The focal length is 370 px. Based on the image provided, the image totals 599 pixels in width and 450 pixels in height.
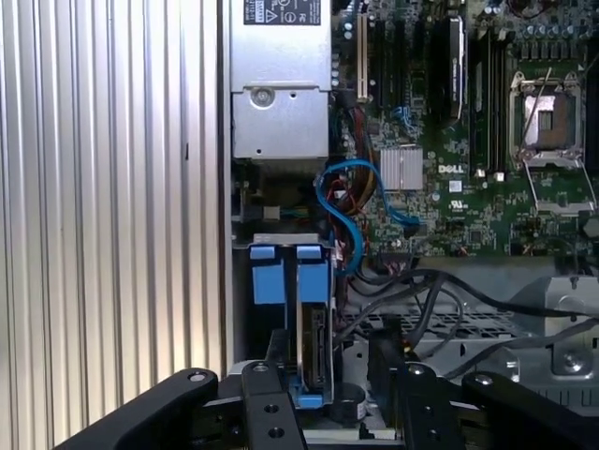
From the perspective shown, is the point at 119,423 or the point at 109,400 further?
the point at 109,400

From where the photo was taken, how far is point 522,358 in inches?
12.51

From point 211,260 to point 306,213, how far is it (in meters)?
0.137

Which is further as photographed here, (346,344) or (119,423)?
(346,344)

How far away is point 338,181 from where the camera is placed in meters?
0.352

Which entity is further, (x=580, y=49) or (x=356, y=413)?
(x=580, y=49)

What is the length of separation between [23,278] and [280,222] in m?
0.314

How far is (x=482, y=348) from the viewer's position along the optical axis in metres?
0.314

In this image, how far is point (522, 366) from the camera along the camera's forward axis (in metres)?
0.317

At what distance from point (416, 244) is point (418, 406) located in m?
0.308

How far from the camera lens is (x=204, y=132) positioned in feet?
1.338

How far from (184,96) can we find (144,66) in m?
0.055

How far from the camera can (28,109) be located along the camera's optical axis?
1.321ft

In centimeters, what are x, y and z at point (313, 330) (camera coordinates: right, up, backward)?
(1.0, -7.1, -26.2)

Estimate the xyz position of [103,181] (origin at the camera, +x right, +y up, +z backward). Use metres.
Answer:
(-0.215, 0.054, -0.406)

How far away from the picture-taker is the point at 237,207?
0.269 m

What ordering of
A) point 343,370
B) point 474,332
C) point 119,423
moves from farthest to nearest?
point 474,332 > point 343,370 > point 119,423

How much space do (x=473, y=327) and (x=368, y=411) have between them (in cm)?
13.8

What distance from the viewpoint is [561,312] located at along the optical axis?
1.009 feet

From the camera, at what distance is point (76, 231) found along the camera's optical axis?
409mm

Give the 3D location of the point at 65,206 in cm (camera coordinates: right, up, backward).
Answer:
(-25.7, 2.6, -40.6)

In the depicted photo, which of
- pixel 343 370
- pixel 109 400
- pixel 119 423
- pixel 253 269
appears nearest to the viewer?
pixel 119 423

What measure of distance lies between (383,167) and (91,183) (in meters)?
0.316
